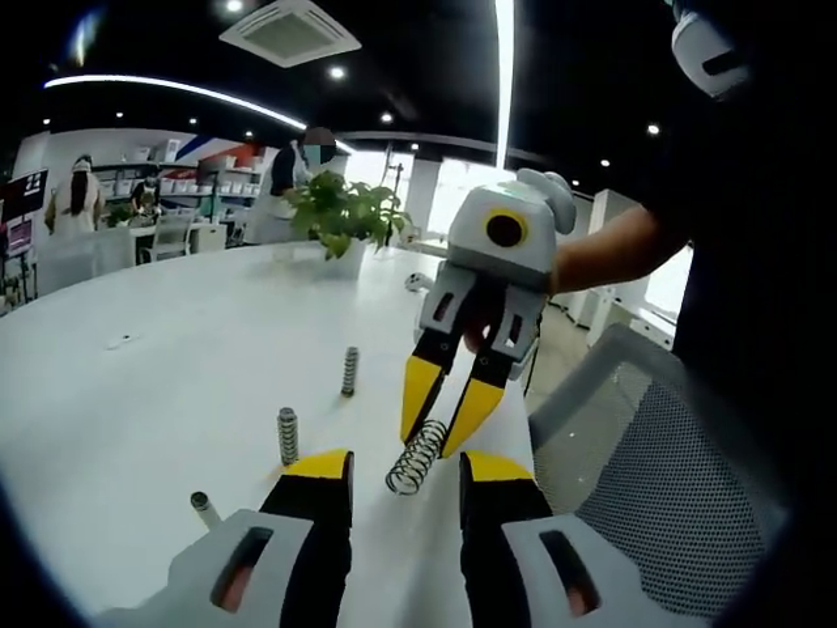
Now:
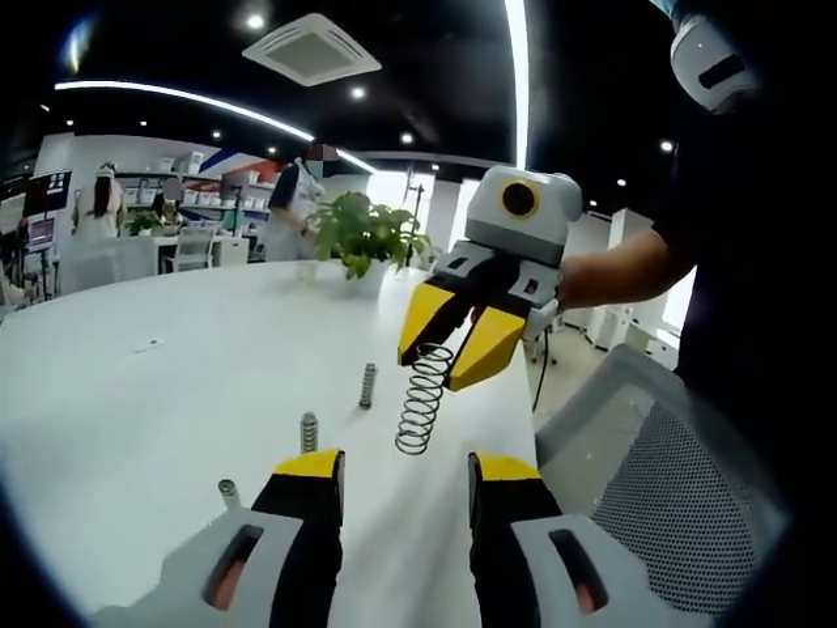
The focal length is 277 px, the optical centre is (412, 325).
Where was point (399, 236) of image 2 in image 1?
[379, 213]
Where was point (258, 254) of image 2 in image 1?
[235, 239]
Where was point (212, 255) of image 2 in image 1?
[190, 243]
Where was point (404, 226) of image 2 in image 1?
[384, 204]
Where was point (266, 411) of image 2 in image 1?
[243, 404]
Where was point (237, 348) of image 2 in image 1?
[213, 337]
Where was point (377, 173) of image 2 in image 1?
[355, 153]
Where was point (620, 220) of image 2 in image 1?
[602, 200]
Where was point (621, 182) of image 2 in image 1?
[605, 163]
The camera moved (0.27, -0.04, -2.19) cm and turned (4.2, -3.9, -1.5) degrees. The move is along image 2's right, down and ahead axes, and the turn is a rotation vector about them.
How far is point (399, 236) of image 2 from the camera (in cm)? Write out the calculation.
Same point in image 1: (379, 213)
Lens distortion: small
Corrected for the turn = (379, 213) rotated by (-4.2, 3.9, 1.5) degrees = (401, 236)
Disparity in x = 401 - 399 = 2 px, too small to triangulate
Estimated depth: about 84.8 cm
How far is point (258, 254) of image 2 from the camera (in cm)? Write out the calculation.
Same point in image 1: (235, 239)
Lens distortion: too large to triangulate
Estimated depth: about 394.9 cm
